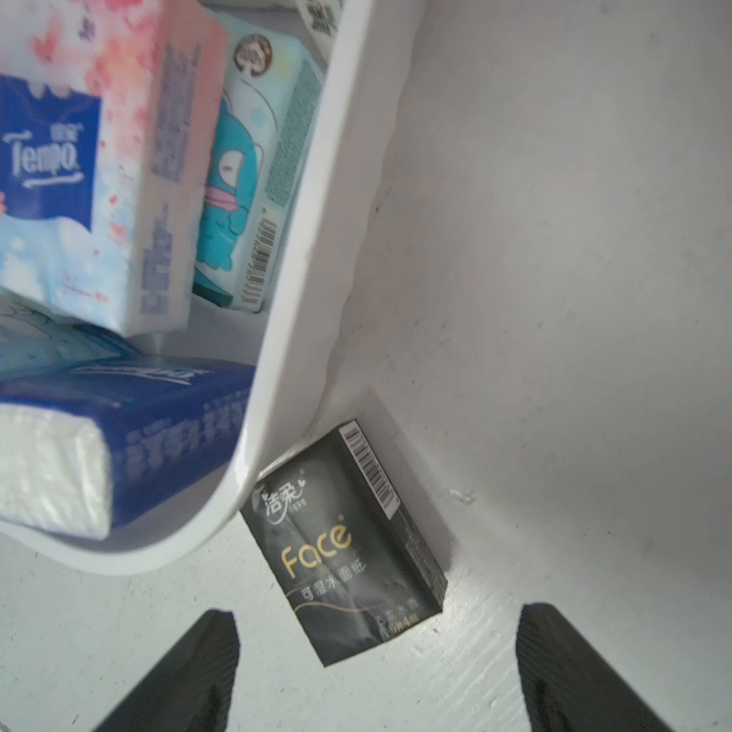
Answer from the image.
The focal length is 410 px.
[INFO] true width of the black packet at (350, 560): 4.7 cm
[INFO] larger camera distance the black packet at (350, 560) or the blue packet at (63, 450): the black packet
